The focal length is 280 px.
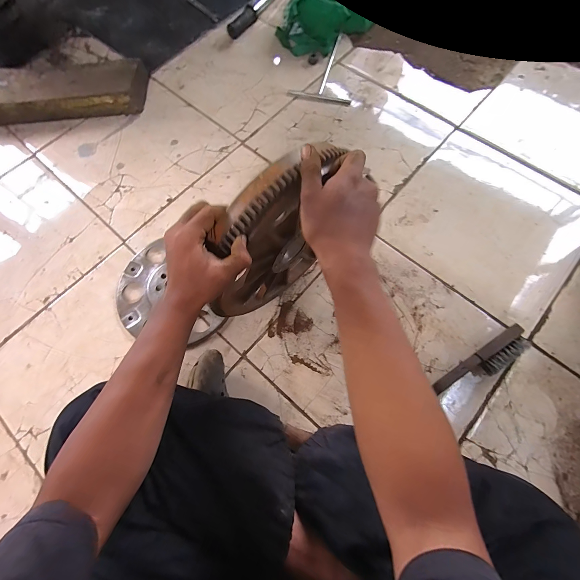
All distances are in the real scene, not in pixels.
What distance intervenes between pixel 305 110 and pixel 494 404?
844mm

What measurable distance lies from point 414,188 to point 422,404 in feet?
1.981

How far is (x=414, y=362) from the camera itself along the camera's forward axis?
0.876 ft

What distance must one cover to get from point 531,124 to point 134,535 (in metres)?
1.161

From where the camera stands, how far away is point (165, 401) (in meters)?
0.331

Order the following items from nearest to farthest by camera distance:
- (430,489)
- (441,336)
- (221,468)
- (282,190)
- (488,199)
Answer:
(430,489) → (282,190) → (221,468) → (441,336) → (488,199)

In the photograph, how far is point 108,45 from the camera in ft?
2.966

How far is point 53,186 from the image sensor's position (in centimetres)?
75.0

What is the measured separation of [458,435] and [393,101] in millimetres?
833

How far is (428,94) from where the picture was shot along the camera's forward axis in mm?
812

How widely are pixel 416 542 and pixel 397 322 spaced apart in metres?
0.178

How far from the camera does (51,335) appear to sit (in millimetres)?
602

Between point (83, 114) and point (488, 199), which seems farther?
point (83, 114)

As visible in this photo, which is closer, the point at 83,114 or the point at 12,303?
the point at 12,303

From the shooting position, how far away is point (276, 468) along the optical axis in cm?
40.9

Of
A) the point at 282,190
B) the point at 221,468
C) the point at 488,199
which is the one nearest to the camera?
the point at 282,190

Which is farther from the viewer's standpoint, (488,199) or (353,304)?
(488,199)

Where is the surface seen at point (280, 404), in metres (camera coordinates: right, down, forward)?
(-0.020, 0.224, 0.553)

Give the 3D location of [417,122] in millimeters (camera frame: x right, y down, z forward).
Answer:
(338, -447, 777)

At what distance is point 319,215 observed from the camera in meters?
0.293

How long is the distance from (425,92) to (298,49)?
0.397m

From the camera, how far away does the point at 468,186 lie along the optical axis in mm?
708

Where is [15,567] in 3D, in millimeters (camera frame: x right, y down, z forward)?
(-204, 206, 202)
